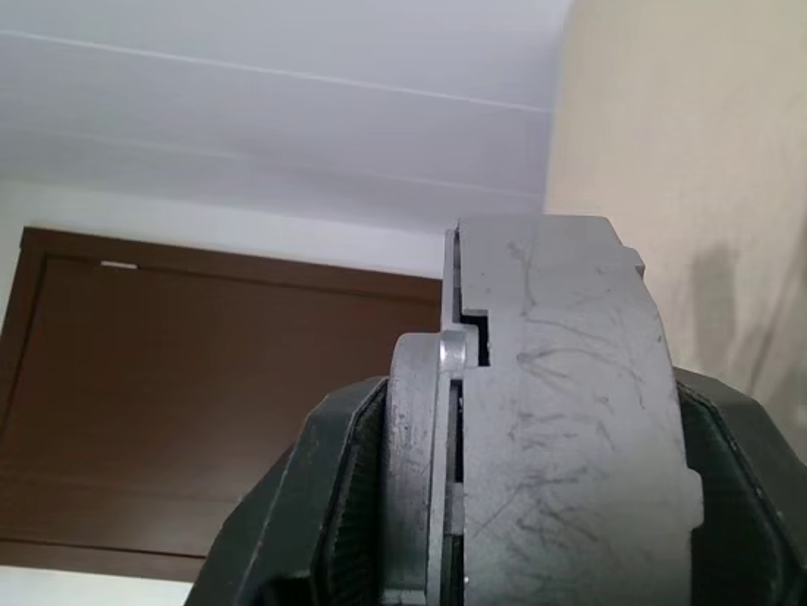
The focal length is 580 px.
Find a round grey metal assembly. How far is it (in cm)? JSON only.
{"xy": [543, 496], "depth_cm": 6.7}
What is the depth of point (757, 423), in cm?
7.5
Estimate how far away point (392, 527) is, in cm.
7.6
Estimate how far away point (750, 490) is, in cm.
6.7
